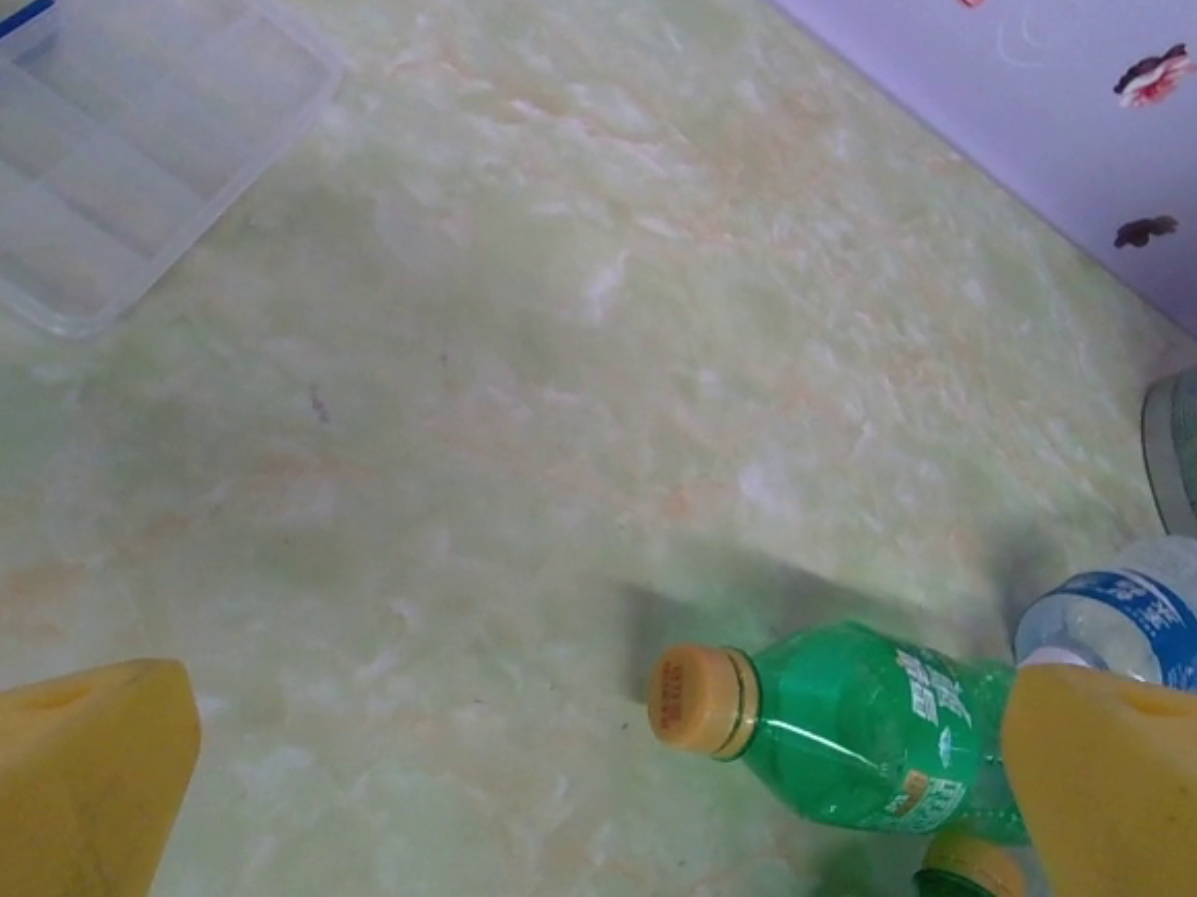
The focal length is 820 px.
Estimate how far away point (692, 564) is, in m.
0.291
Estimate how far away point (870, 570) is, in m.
0.342
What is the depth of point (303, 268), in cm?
25.0
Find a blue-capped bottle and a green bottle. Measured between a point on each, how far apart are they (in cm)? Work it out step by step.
Blue-capped bottle: at (1160, 616), depth ≈ 33.9 cm
Green bottle: at (866, 730), depth ≈ 24.3 cm
Difference across the image ≈ 15.8 cm
Depth difference = 33.9 − 24.3 = 9.6 cm
Distance = √(difference across the image² + depth difference²) = √(15.8² + 9.6²) = 18.5 cm
